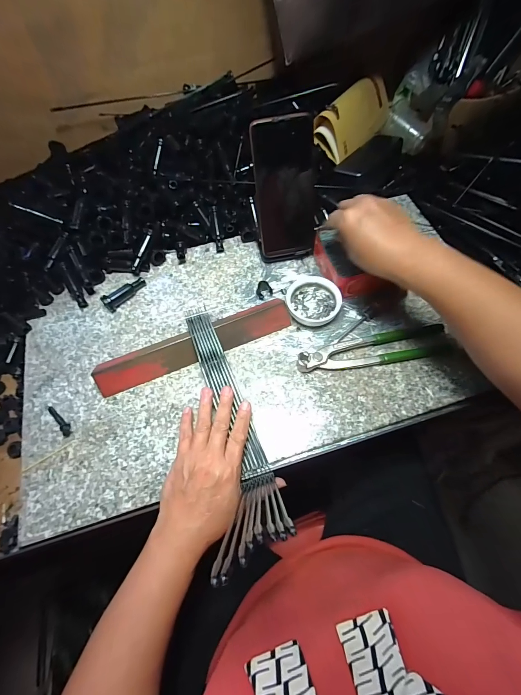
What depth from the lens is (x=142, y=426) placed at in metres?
0.379

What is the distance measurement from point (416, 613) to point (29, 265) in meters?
0.590

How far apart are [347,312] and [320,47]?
0.382 metres

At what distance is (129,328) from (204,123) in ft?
1.108

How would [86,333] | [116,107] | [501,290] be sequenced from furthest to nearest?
[116,107] > [86,333] > [501,290]

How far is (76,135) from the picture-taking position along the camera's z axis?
1.791ft

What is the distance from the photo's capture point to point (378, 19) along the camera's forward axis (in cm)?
45.6

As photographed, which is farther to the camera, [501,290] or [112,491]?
[112,491]

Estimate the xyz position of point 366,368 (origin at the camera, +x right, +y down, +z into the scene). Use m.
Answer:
(0.137, 0.027, 0.403)

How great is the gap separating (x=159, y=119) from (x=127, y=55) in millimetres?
83

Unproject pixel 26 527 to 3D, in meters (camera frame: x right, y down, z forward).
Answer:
(-0.250, 0.193, 0.335)

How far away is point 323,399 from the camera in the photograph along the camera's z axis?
386mm

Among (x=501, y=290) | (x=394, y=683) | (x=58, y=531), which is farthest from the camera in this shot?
(x=58, y=531)

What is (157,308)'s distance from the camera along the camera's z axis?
45.9 cm

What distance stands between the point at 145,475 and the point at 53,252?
0.351 m

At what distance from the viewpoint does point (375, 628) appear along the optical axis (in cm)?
22.4

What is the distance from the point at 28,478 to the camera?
35.7cm

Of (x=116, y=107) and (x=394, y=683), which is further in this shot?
(x=116, y=107)

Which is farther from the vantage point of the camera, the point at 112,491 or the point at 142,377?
the point at 142,377

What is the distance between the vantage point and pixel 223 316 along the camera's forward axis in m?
0.449

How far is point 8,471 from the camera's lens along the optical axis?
0.386 m

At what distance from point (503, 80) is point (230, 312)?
0.671 m

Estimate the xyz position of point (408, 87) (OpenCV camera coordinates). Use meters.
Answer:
(0.269, -0.471, 0.568)
